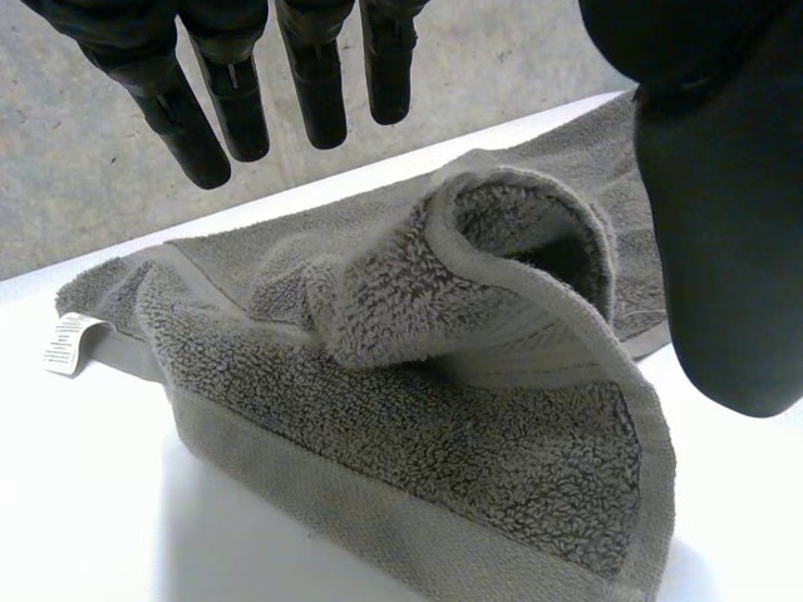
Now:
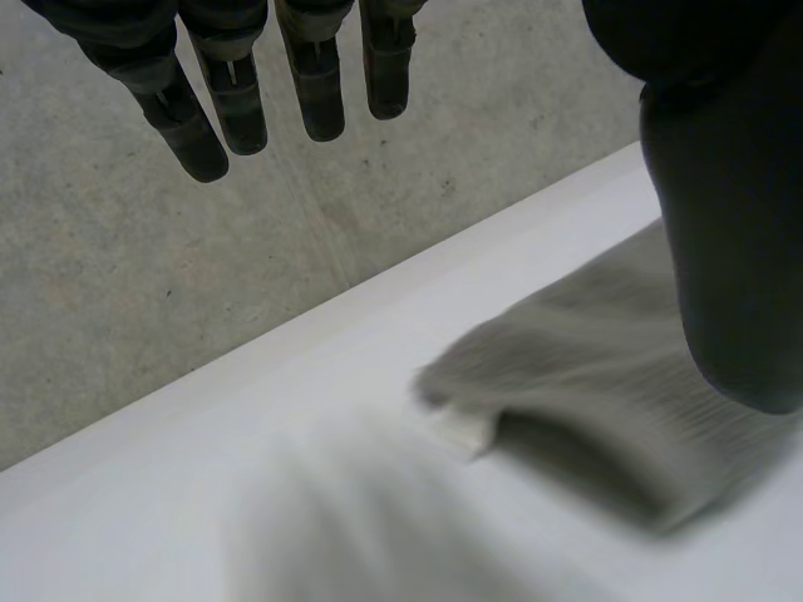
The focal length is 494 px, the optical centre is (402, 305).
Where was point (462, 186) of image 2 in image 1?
[419, 106]
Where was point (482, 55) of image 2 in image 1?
out of view
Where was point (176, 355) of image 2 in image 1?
[116, 222]
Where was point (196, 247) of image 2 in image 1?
[145, 119]
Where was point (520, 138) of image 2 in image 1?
[484, 69]
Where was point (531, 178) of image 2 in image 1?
[489, 111]
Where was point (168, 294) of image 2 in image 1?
[113, 160]
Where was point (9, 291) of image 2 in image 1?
out of view
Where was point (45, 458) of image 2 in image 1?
out of view
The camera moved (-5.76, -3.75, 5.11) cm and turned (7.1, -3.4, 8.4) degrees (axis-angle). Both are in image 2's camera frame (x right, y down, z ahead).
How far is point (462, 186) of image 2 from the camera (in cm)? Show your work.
Match in image 1: (419, 106)
Lens distortion: small
With the camera's turn undone = (419, 106) rotated by (-7.1, 3.4, -8.4) degrees = (423, 171)
Parallax in x = 423 - 462 = -39 px
Pixels from centre = 423 - 402 = 21 px
Depth = (focal length * move right - pixels from centre * move ahead) / parallax = (494 * (-5.76) - 21 * 5.11) / (-39) = (-2845.44 - 107.31) / (-39) = -2952.75 / (-39) = 75.7 cm
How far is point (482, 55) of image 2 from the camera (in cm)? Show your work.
Match in image 1: out of view, so can't triangulate
Depth ≈ 75.8 cm
